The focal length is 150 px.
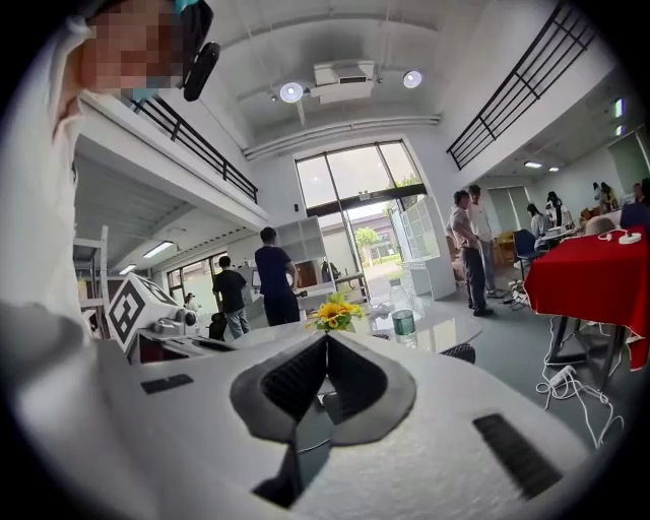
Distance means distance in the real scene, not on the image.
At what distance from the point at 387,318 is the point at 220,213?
2907mm

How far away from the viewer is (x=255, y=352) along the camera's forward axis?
65 millimetres

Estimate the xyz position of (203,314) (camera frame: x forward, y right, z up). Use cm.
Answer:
(368.0, -368.0, -176.4)

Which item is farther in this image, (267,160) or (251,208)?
(267,160)

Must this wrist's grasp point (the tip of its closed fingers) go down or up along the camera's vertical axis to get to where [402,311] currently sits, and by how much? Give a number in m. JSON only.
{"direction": "down", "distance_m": 0.107}

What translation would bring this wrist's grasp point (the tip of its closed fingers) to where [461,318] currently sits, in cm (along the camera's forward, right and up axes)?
(33.7, 51.6, -18.6)

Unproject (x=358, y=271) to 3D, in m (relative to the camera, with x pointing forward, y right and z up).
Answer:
(3.834, 0.793, -0.415)

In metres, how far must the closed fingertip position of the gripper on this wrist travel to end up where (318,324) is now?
0.50

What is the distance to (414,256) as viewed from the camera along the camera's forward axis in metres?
3.42

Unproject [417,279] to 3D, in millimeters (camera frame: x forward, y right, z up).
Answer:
(2838, 1858, -499)

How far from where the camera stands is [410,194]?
12.540 feet

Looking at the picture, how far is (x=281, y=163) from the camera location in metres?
3.92

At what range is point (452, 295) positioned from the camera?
2.35 m

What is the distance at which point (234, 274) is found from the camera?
2.31m

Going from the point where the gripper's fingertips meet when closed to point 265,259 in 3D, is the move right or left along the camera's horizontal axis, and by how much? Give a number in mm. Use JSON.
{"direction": "left", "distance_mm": 697}

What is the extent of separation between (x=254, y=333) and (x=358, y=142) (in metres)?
5.11

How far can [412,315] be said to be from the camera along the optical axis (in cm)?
39.6

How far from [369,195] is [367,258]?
5.593 feet

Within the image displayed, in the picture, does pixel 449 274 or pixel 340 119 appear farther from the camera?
pixel 340 119

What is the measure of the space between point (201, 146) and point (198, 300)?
4.19 m

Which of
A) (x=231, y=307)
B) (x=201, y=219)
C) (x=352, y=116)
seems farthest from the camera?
(x=352, y=116)

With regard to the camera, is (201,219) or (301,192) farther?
(301,192)

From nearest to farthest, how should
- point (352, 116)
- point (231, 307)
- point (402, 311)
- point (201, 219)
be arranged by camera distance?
point (402, 311)
point (231, 307)
point (201, 219)
point (352, 116)

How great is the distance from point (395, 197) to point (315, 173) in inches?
92.49

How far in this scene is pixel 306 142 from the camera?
372.3cm

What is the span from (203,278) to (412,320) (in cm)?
534.5

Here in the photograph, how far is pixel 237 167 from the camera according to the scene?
3.21m
